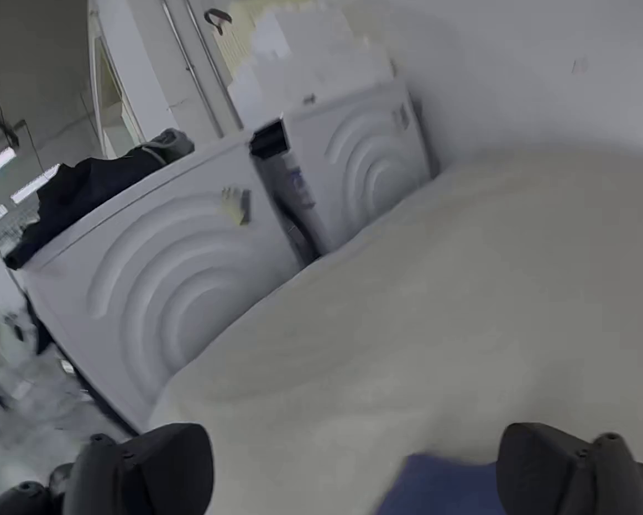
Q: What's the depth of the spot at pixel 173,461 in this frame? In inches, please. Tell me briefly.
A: The depth is 2.8 inches.
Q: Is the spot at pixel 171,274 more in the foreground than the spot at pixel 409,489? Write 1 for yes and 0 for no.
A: 0
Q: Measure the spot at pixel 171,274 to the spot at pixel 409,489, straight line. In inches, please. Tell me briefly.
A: Close to 22.7 inches.
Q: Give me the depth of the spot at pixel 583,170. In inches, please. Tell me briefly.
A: About 24.8 inches.
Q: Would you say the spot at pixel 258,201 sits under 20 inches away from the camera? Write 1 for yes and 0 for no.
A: 0
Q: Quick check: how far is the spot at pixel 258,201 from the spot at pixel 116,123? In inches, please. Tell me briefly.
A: I'd say 160.3 inches.
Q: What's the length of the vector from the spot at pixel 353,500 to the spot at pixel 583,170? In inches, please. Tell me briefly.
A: Around 36.1 inches.
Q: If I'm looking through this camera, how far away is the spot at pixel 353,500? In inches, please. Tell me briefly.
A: Around 9.1 inches.
